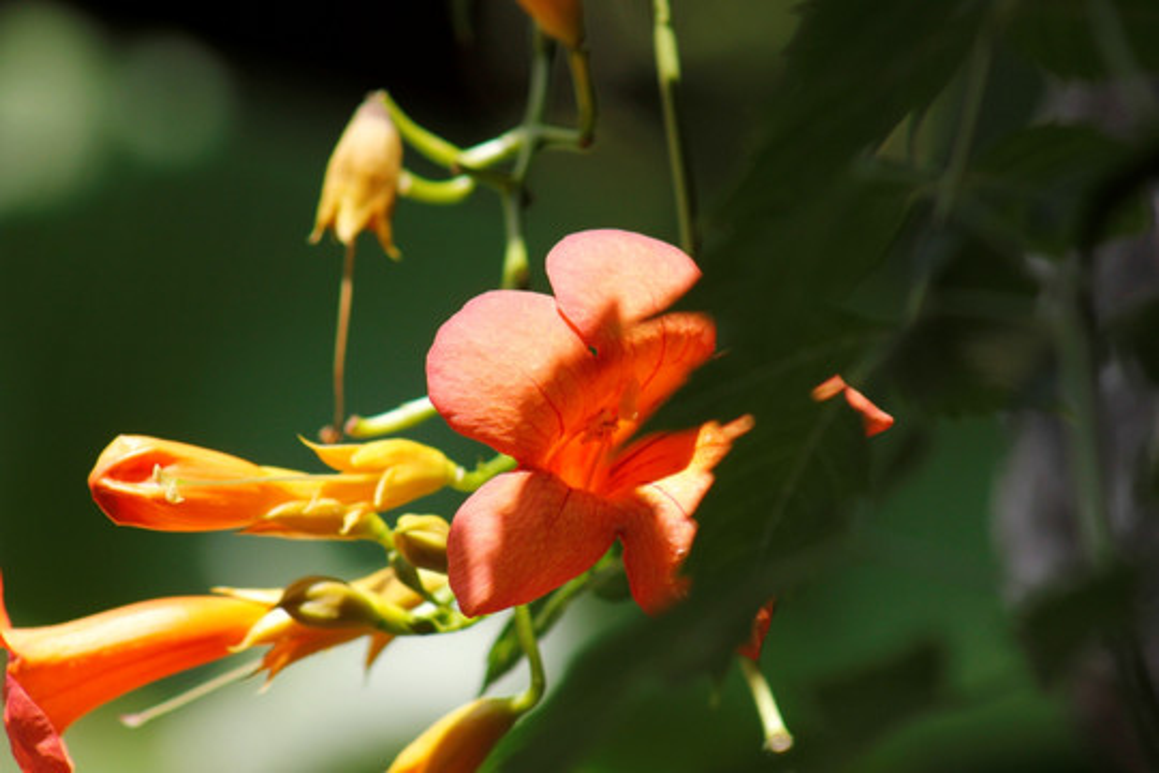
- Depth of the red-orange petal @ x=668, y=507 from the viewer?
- about 28.4 cm
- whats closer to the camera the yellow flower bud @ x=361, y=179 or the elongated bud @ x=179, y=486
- the elongated bud
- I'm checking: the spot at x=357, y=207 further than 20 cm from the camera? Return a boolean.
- true
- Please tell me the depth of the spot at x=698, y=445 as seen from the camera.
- about 29.2 cm
